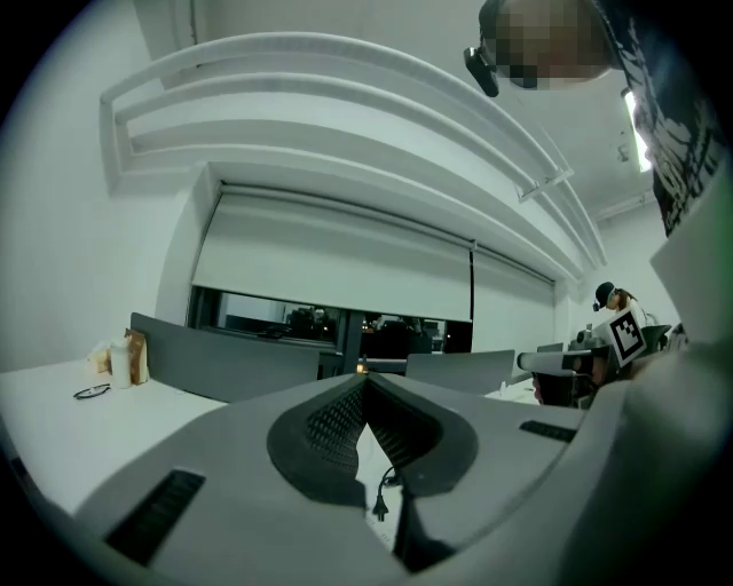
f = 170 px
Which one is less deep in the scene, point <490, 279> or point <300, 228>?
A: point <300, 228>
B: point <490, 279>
A

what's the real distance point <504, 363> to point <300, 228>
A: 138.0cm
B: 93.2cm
A

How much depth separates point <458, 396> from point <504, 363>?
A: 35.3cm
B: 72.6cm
B

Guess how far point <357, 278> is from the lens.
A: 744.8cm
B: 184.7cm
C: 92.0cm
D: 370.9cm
C

